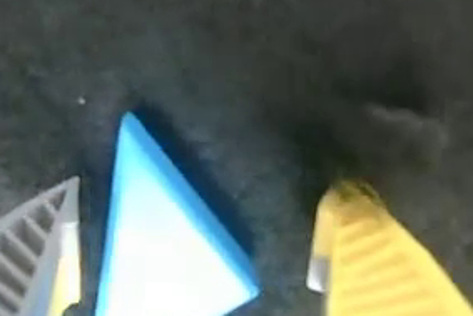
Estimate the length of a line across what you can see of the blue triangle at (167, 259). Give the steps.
Real span ≈ 2.3 cm
Endpoints: (106, 251), (253, 271)
Span in the image = √((253 - 106)² + (271 - 251)²) = 148 px
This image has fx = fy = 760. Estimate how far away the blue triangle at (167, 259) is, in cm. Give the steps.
Distance from the camera = focal length × real span / span in the image = 760 × 2.3 / 148 = 11.8 cm
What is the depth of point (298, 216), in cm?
11.3
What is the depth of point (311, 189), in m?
0.112
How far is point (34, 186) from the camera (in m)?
0.112
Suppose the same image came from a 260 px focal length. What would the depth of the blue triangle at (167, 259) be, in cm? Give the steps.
Distance from the camera = focal length × real span / span in the image = 260 × 2.3 / 148 = 4.0 cm
